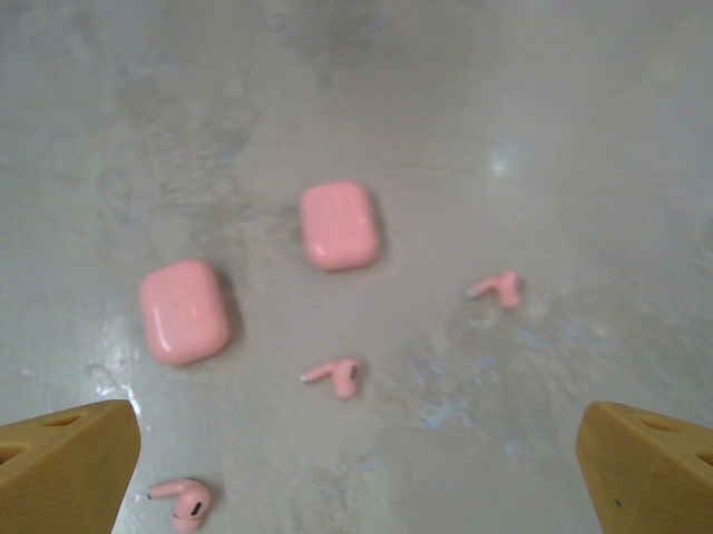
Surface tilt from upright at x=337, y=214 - 89°
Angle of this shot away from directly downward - 25°
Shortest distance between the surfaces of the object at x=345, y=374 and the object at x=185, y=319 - 0.047 meters
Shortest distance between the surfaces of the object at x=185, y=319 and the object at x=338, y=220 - 0.055 meters
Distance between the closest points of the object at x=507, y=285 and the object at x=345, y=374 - 0.082 meters
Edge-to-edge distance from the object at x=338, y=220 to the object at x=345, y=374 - 0.054 meters
